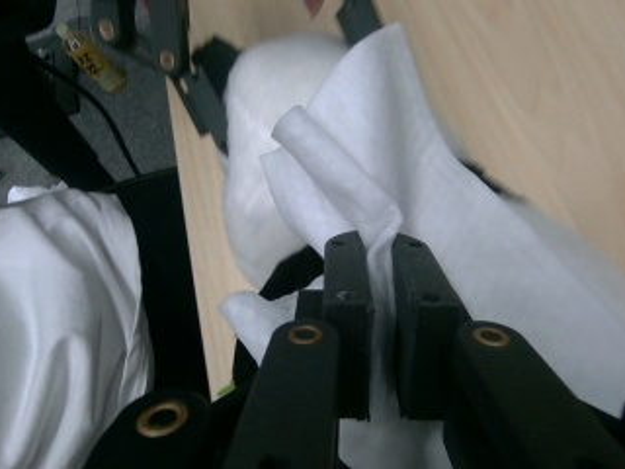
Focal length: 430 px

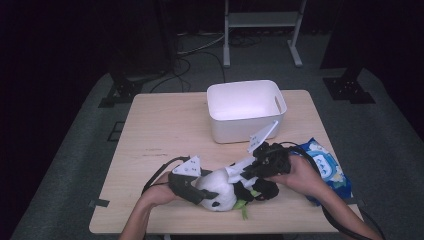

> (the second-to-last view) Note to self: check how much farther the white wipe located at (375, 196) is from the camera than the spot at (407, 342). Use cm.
4.1 centimetres, approximately.
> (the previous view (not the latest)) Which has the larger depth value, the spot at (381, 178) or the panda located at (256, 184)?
The panda located at (256, 184) sits farther back.
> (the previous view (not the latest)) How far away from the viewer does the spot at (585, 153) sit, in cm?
The camera is 24.9 centimetres from the spot at (585, 153).
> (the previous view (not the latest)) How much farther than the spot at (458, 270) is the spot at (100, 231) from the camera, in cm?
That's about 27.1 centimetres.
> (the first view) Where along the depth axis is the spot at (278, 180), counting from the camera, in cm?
It's about 14.3 centimetres away.
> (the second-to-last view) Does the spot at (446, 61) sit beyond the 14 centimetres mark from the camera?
yes
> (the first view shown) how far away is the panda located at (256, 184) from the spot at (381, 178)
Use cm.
Around 4.9 centimetres, point to point.
